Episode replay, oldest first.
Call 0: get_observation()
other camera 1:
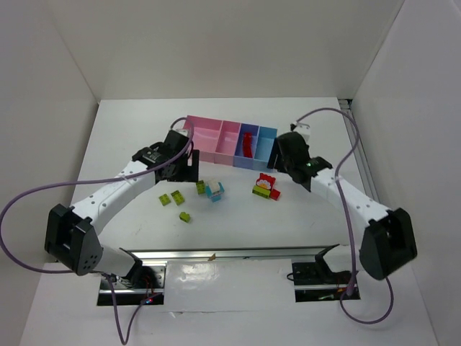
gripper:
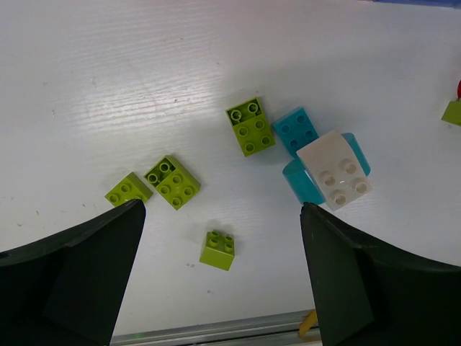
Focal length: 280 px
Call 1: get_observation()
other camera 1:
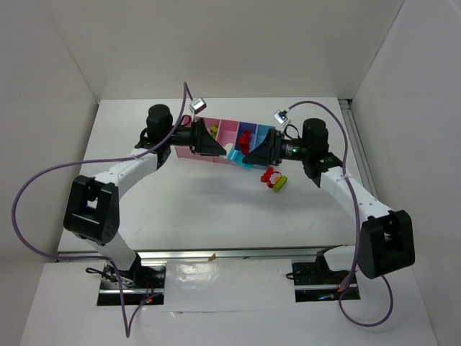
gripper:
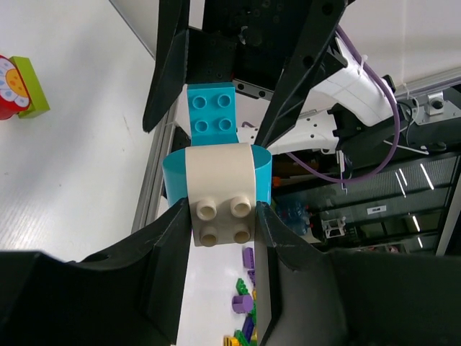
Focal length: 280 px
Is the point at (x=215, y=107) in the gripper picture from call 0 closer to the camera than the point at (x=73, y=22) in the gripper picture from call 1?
yes
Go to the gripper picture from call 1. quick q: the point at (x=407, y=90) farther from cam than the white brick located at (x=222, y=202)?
yes
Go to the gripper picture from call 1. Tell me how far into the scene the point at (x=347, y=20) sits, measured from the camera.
63.4 cm
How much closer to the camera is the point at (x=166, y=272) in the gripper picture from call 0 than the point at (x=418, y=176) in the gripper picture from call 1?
372.9 cm
